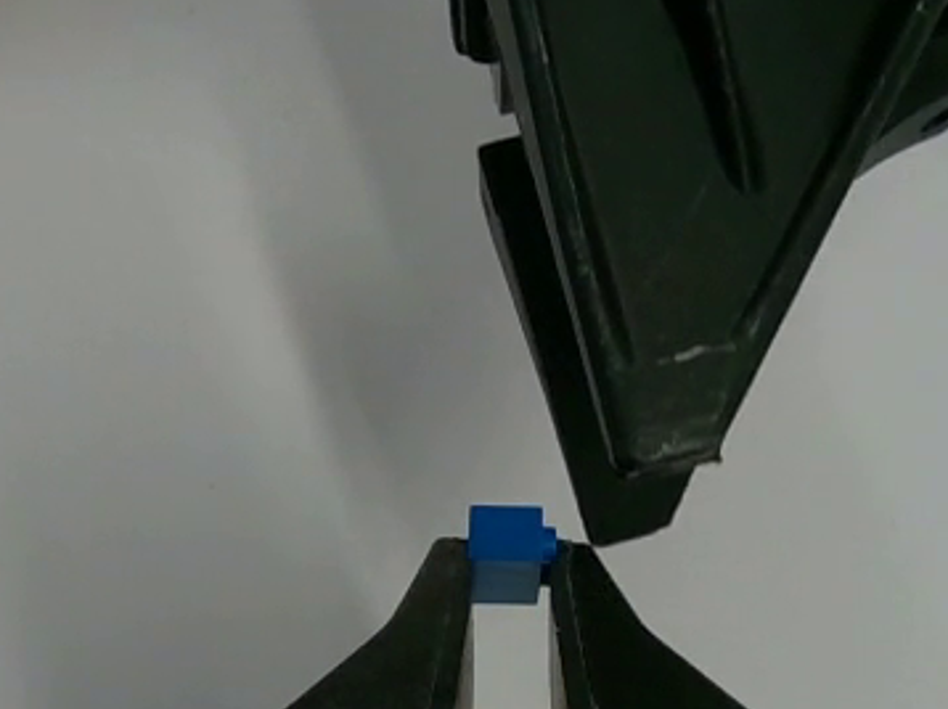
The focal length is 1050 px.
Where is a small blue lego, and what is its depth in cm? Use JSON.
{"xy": [509, 546], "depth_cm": 13.4}
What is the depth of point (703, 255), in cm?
12.1
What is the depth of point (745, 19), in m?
0.125
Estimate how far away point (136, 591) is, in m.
0.290
